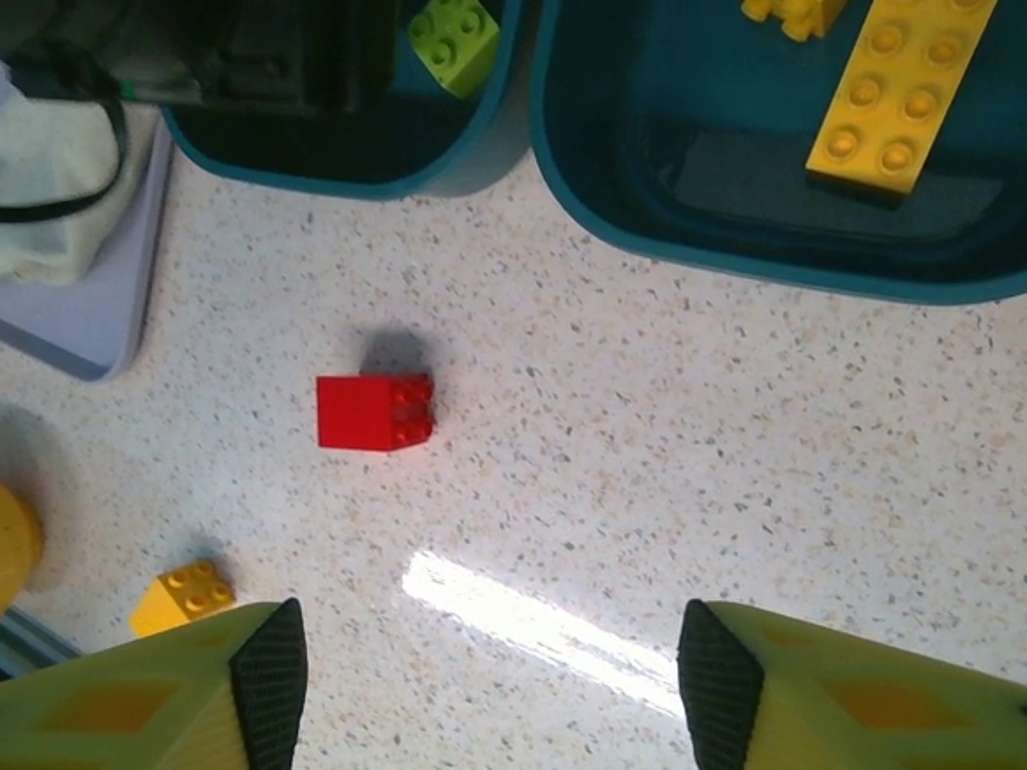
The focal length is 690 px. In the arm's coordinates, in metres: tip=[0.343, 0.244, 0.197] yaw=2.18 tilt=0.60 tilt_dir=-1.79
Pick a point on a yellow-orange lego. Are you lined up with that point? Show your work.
Yellow-orange lego: pixel (930, 13)
Where the gripper would land if lowered vertically: (697, 454)
Error right in the picture ≈ 0.071 m
Error up in the picture ≈ 0.139 m
Picture right, in the arm's axes = (cos(yaw), sin(yaw)) = (cos(2.18), sin(2.18)) = (-0.572, 0.820)
Picture up, in the arm's axes = (-sin(yaw), cos(yaw)) = (-0.820, -0.572)
Move = error right × picture right + error up × picture up = 0.071 × (-0.572, 0.820) + 0.139 × (-0.820, -0.572) = (-0.155, -0.021) m
Goal = tip + move = (0.343, 0.244) + (-0.155, -0.021) = (0.188, 0.223) m
Length of the move = √((-0.155)² + (-0.021)²) = 0.156 m
Lined up (within 0.02 m)? 0.156 ≥ 0.02, so no
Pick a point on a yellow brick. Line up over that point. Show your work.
Yellow brick: pixel (189, 592)
Where the gripper would land if lowered vertically: (697, 454)
Error right in the picture ≈ -0.249 m
Error up in the picture ≈ -0.083 m
Picture right, in the arm's axes = (cos(yaw), sin(yaw)) = (cos(2.18), sin(2.18)) = (-0.572, 0.820)
Picture up, in the arm's axes = (-sin(yaw), cos(yaw)) = (-0.820, -0.572)
Move = error right × picture right + error up × picture up = -0.249 × (-0.572, 0.820) + (-0.083) × (-0.820, -0.572) = (0.210, -0.157) m
Goal = tip + move = (0.343, 0.244) + (0.210, -0.157) = (0.553, 0.087) m
Length of the move = √(0.210² + (-0.157)²) = 0.262 m
Already lined up (within 0.02 m)? 0.262 ≥ 0.02, so no
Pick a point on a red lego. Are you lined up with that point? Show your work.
Red lego: pixel (366, 414)
Where the gripper would land if lowered vertically: (697, 454)
Error right in the picture ≈ -0.129 m
Error up in the picture ≈ 0.014 m
Picture right, in the arm's axes = (cos(yaw), sin(yaw)) = (cos(2.18), sin(2.18)) = (-0.572, 0.820)
Picture up, in the arm's axes = (-sin(yaw), cos(yaw)) = (-0.820, -0.572)
Move = error right × picture right + error up × picture up = -0.129 × (-0.572, 0.820) + 0.014 × (-0.820, -0.572) = (0.062, -0.114) m
Goal = tip + move = (0.343, 0.244) + (0.062, -0.114) = (0.405, 0.130) m
Length of the move = √(0.062² + (-0.114)²) = 0.130 m
Lined up (within 0.02 m)? 0.130 ≥ 0.02, so no
